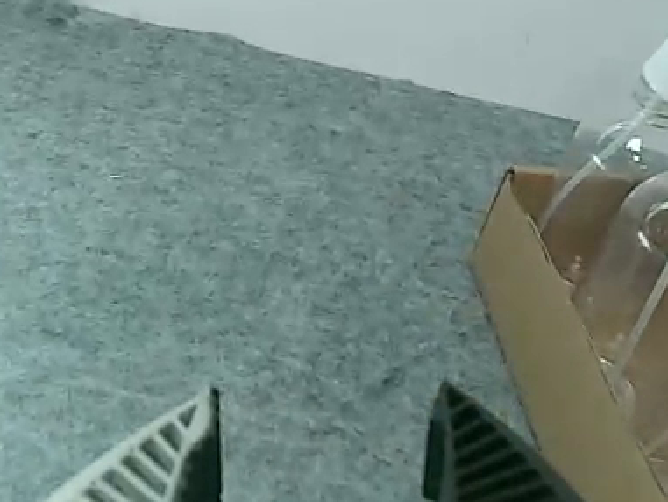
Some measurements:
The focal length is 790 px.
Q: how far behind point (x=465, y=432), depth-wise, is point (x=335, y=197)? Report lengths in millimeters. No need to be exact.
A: 262 mm
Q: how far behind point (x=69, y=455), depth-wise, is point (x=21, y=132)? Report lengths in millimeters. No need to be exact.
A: 131 mm
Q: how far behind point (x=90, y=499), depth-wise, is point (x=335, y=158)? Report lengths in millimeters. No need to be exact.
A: 306 mm
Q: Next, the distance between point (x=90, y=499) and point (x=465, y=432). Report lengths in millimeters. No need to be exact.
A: 54 mm
